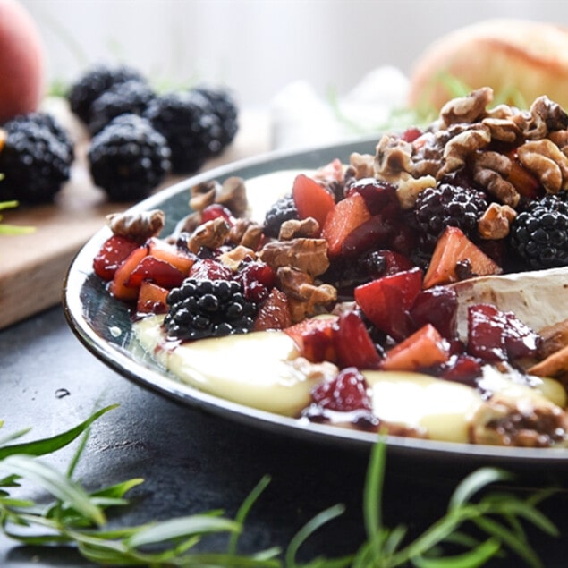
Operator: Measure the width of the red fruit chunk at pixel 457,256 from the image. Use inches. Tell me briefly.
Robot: Roughly 0.7 in.
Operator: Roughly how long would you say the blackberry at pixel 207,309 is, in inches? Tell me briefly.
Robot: 1.0 in end to end.
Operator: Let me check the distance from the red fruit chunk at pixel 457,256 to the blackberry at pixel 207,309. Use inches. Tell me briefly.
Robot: Around 2.9 in, point to point.
